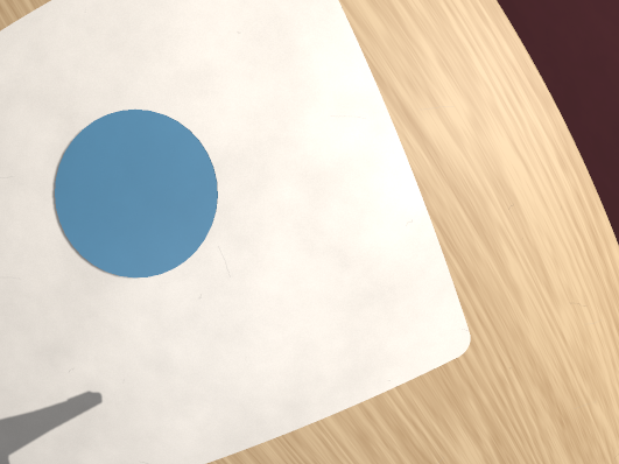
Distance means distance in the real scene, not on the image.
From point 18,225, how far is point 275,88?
0.167m

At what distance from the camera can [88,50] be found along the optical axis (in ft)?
0.825

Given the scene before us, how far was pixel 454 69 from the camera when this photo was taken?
0.901 ft

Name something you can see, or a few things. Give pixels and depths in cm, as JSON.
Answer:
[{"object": "coaster", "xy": [135, 194], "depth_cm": 26.3}]

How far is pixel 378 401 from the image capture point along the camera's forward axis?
0.302m

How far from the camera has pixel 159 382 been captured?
11.25 inches

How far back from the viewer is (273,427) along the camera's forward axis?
298 mm

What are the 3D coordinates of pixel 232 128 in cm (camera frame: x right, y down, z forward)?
(-4.1, -5.5, 26.7)

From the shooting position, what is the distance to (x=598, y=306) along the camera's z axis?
310mm

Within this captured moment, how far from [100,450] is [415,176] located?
25.9 centimetres

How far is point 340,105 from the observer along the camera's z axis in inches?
10.68

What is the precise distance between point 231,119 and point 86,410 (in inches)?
7.79

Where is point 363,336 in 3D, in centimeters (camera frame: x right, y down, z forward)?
(3.2, 6.1, 29.4)

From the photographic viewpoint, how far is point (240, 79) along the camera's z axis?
0.263 metres
